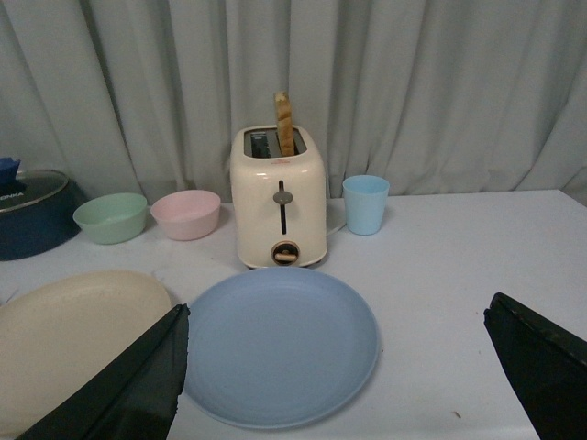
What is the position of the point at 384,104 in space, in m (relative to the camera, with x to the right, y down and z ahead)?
(0.152, -0.200, 0.610)

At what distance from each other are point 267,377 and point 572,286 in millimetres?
431

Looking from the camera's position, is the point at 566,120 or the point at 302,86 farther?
the point at 566,120

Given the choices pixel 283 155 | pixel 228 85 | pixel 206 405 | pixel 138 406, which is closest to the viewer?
pixel 138 406

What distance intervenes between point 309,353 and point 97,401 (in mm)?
358

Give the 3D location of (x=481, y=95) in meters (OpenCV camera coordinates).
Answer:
(0.317, -0.218, 0.614)

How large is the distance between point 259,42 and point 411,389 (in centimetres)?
51.2

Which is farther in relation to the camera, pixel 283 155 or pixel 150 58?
pixel 150 58

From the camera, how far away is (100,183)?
68.3cm

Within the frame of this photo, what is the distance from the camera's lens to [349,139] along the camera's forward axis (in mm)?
651

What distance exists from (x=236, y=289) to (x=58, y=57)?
0.445 meters

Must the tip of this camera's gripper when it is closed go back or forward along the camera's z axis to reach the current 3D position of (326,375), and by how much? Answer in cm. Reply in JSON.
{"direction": "forward", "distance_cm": 27.4}

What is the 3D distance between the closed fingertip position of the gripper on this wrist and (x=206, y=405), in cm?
29.7

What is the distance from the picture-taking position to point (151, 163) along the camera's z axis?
0.673 m

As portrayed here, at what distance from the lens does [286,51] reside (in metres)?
0.566

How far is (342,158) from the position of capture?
2.202ft

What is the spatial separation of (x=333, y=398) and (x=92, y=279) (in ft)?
1.197

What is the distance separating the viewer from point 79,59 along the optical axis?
55.2 centimetres

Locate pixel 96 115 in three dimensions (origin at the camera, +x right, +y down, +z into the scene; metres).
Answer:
(-0.329, -0.183, 0.604)

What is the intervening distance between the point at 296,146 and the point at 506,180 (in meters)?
0.463

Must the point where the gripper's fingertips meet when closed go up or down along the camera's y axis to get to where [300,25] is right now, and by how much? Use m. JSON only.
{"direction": "up", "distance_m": 0.314}

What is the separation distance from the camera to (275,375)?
378 millimetres

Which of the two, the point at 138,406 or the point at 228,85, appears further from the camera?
the point at 228,85

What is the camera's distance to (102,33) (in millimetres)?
549

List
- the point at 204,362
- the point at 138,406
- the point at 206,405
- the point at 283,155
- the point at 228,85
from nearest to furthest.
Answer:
the point at 138,406, the point at 206,405, the point at 204,362, the point at 283,155, the point at 228,85

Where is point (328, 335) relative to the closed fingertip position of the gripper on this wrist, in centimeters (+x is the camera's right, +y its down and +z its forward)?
(3.2, 10.6, 32.1)

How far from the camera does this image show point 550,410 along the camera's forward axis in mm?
77
